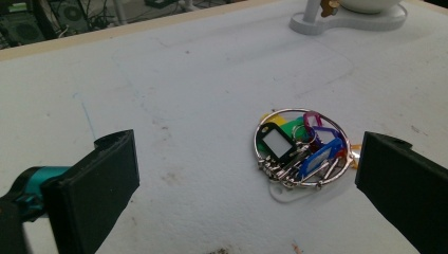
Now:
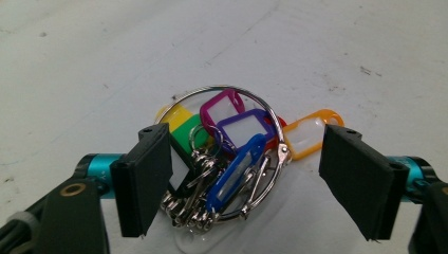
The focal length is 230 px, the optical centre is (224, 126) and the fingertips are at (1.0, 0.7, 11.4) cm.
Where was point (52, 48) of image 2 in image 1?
[192, 61]
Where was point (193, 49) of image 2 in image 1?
[288, 84]
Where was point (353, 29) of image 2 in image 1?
[409, 100]
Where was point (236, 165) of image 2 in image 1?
[322, 152]
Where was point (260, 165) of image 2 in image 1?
[333, 161]
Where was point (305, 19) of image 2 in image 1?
[372, 86]
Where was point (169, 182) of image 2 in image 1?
[274, 153]
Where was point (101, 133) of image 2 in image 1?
[223, 118]
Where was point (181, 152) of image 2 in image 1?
[286, 137]
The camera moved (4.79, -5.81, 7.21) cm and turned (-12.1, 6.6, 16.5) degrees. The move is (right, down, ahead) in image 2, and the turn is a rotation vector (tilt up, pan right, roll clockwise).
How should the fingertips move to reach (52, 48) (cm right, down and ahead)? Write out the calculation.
Same point in image 1: (192, 61)
Lens distortion: small
Corrected for the turn = (192, 61) rotated by (12.1, -6.6, -16.5) degrees = (134, 20)
Shift in x = 134 - 52 = 82 px
Pixels from centre = 134 - 224 = -90 px
Depth = (focal length * move right - pixels from centre * move ahead) / shift = (230 * 4.79 - (-90) * 7.21) / 82 = (1101.7 - (-648.9)) / 82 = 1750.6 / 82 = 21.3 cm
Right of the camera ≈ -16.1 cm
Down from the camera ≈ -7.4 cm
Offset = (right, down, depth) - fingertips = (-16.1, -7.4, 21.3) - (1.0, 0.7, 11.4) = (-17.1, -8.1, 9.9) cm
Between the fingers? no
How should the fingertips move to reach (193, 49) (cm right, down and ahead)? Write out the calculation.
Same point in image 1: (288, 84)
Lens distortion: small
Corrected for the turn = (288, 84) rotated by (12.1, -6.6, -16.5) degrees = (242, 19)
Shift in x = 242 - 193 = 49 px
Pixels from centre = 242 - 224 = 18 px
Depth = (focal length * move right - pixels from centre * move ahead) / shift = (230 * 4.79 - 18 * 7.21) / 49 = (1101.7 - 129.78) / 49 = 971.92 / 49 = 19.8 cm
Right of the camera = (x - centre x) * depth / focal length = (193 - 224) * 19.8 / 230 = -2.7 cm
Down from the camera = (y - centre y) * depth / focal length = (49 - 126) * 19.8 / 230 = -6.6 cm
Offset = (right, down, depth) - fingertips = (-2.7, -6.6, 19.8) - (1.0, 0.7, 11.4) = (-3.7, -7.3, 8.4) cm
Between the fingers? no
